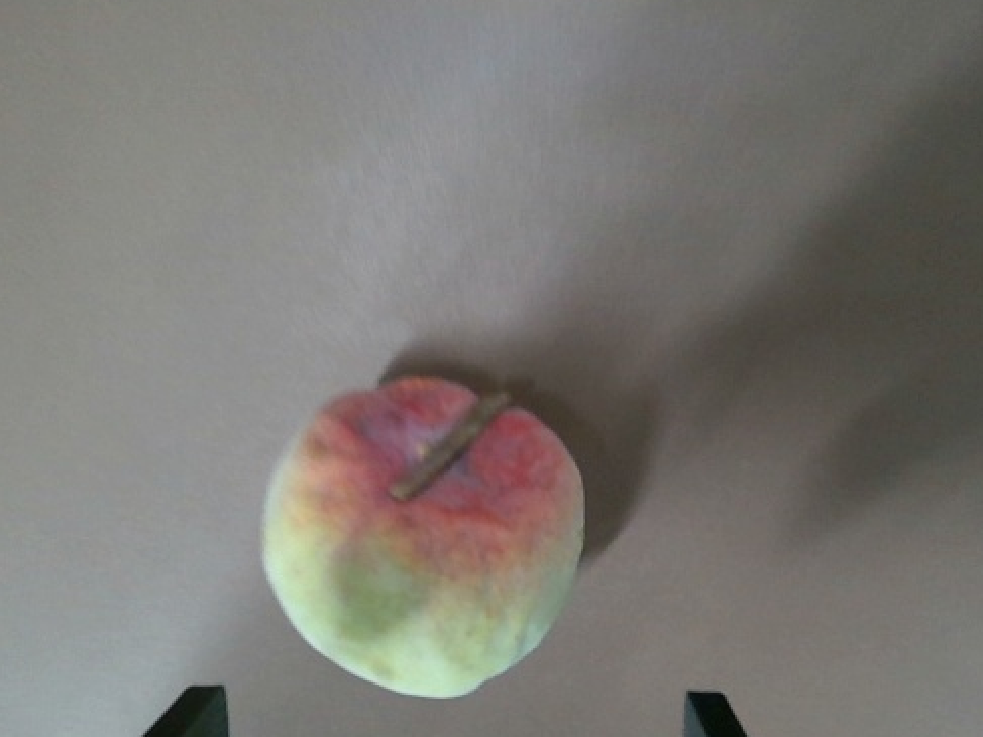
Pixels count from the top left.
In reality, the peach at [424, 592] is 2.9 inches wide.
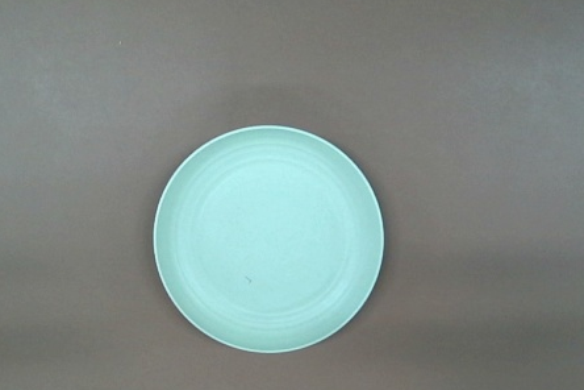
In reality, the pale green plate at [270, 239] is 8.8 inches wide.
